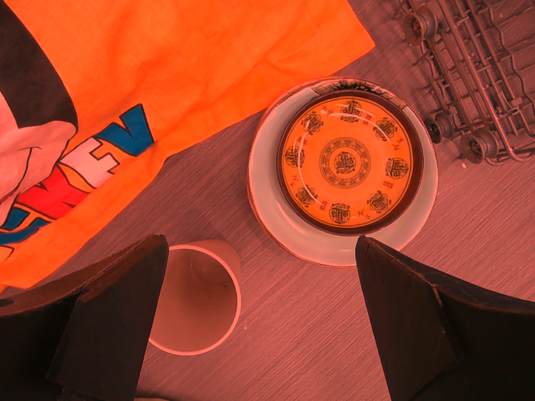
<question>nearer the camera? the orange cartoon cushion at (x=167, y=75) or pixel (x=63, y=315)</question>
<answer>Pixel (x=63, y=315) is the nearer one.</answer>
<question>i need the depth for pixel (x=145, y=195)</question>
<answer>That's 38.2 cm.</answer>
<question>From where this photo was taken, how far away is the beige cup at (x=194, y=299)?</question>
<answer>Estimated at 33.9 cm.</answer>
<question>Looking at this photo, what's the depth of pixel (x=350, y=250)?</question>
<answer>I'd estimate 34.3 cm.</answer>
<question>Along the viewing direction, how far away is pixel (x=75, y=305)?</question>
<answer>The camera is 7.7 cm from pixel (x=75, y=305).</answer>
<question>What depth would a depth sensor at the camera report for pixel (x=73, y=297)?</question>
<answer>7.8 cm or so.</answer>
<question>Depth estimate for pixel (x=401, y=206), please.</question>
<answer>Depth: 34.0 cm.</answer>
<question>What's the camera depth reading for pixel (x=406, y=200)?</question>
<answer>The camera is 34.0 cm from pixel (x=406, y=200).</answer>
